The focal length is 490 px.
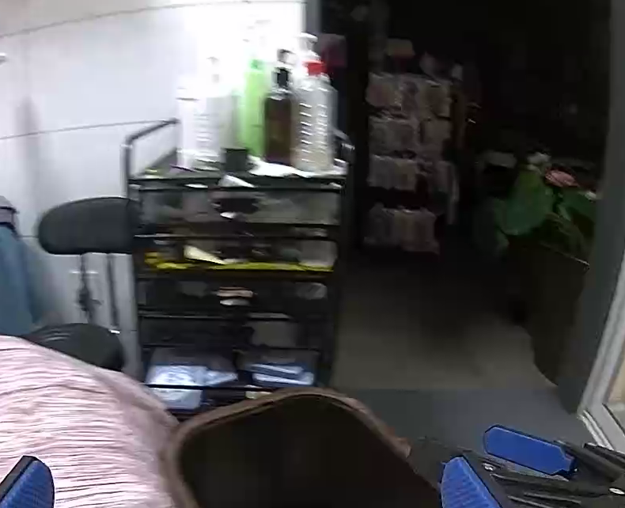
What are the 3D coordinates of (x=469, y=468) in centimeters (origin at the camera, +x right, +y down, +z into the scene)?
(3.7, 4.7, 9.9)

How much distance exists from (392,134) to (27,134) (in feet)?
6.931

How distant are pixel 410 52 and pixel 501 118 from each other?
75.7cm

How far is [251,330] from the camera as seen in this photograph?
0.821 meters

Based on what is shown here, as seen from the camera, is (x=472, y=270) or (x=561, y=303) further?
(x=472, y=270)

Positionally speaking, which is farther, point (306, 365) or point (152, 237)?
point (306, 365)

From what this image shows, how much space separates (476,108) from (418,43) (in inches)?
21.68

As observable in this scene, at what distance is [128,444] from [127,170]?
1.598ft

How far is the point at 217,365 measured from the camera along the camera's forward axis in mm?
845

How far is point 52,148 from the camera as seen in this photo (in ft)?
3.792

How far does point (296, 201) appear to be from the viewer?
741mm

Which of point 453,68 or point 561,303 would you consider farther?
point 453,68

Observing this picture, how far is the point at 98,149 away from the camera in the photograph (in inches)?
45.81

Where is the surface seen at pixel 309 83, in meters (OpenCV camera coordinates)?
(0.001, -0.271, 0.740)

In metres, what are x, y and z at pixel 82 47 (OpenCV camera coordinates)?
(-0.567, -0.557, 1.078)

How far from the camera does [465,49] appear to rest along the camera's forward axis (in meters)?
2.851

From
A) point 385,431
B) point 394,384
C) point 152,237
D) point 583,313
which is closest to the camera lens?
point 385,431

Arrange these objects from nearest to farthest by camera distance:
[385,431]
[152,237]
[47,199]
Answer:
[385,431] → [152,237] → [47,199]

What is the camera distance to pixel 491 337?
214.6 cm

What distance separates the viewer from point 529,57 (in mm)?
2843

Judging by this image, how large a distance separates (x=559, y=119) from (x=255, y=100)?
8.954 ft

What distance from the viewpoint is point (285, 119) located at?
0.770 m

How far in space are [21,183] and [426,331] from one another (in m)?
1.746
